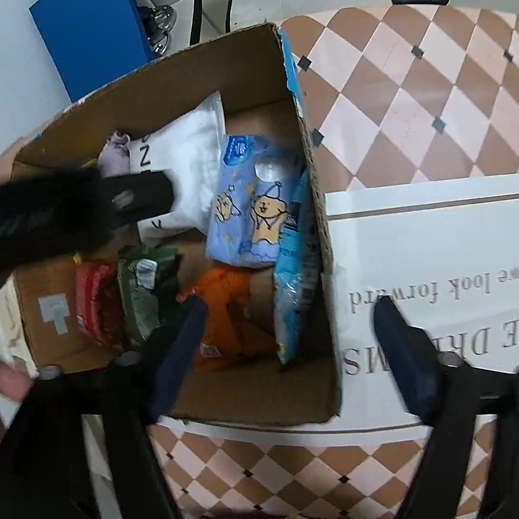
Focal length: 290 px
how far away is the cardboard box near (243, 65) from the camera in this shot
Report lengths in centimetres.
20.5
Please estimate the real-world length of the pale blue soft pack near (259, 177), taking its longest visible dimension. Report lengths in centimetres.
9.6
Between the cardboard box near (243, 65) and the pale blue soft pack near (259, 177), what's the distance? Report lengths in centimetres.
9.1
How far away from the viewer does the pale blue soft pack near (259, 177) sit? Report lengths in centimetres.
22.3
